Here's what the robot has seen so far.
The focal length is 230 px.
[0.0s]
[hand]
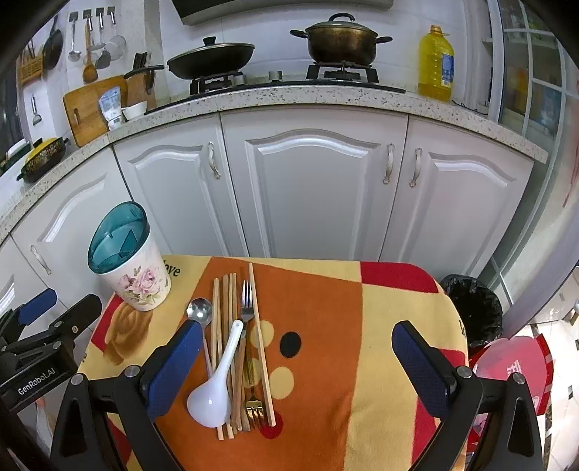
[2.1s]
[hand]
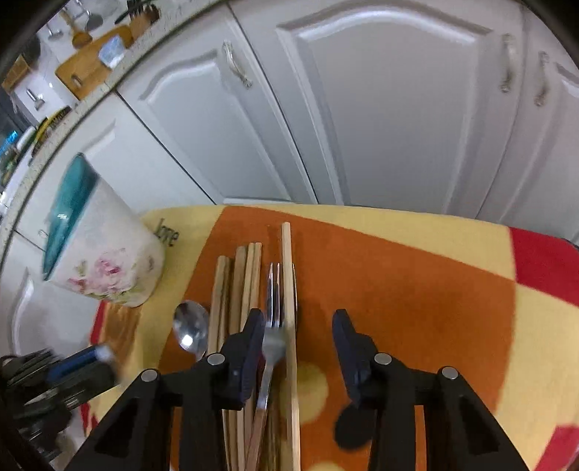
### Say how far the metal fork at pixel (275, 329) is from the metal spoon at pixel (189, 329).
roughly 6 cm

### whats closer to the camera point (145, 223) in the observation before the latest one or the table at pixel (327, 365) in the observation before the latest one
The table at pixel (327, 365) in the observation before the latest one, by the look of it.

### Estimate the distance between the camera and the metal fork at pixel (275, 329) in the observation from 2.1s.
I'd estimate 14 cm.

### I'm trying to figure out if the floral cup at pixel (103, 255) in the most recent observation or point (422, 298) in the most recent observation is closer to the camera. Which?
Point (422, 298) in the most recent observation sits closer.

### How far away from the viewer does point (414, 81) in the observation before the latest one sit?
Estimated at 72 cm.

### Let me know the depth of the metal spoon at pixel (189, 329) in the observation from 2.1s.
Depth: 15 cm.

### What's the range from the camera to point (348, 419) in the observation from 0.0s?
The depth is 18 cm.

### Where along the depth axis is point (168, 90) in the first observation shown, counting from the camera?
Maybe 92 cm.

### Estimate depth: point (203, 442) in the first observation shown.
16 cm.

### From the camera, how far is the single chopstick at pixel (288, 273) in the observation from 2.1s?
Estimated at 15 cm.

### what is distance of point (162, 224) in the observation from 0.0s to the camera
79 cm, roughly.

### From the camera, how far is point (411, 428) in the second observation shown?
The camera is 4 cm from point (411, 428) in the second observation shown.

